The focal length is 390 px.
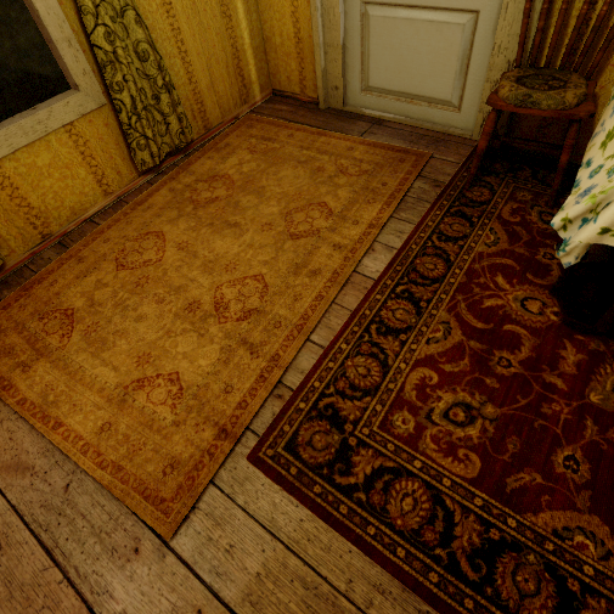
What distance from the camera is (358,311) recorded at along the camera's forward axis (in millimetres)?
1913

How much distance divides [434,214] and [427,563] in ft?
5.62

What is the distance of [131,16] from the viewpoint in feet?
7.00

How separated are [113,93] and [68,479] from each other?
209cm

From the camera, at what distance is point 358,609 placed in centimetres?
127

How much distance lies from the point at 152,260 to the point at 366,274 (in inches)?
49.0

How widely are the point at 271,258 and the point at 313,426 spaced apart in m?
0.98

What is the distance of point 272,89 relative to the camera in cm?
344

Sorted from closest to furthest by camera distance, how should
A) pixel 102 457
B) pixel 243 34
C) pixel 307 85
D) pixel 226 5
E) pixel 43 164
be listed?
pixel 102 457
pixel 43 164
pixel 226 5
pixel 243 34
pixel 307 85

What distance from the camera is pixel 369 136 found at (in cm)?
288

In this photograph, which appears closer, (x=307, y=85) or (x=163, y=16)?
(x=163, y=16)

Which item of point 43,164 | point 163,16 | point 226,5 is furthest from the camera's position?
point 226,5

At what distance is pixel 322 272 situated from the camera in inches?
81.9

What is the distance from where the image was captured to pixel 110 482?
1.56 m

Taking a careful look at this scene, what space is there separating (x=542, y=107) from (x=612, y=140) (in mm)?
630

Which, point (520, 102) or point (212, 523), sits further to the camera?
point (520, 102)

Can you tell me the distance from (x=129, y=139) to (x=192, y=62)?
0.78m

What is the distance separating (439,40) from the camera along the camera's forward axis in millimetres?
2407

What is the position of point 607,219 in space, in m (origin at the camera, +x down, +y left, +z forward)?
(-0.27, -0.92, 1.16)

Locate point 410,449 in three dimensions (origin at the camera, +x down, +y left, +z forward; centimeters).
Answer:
(53, -39, 152)

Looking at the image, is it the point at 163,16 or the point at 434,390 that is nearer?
the point at 434,390

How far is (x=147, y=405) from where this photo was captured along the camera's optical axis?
1.74 metres

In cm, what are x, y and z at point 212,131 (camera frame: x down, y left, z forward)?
(-145, 78, 311)
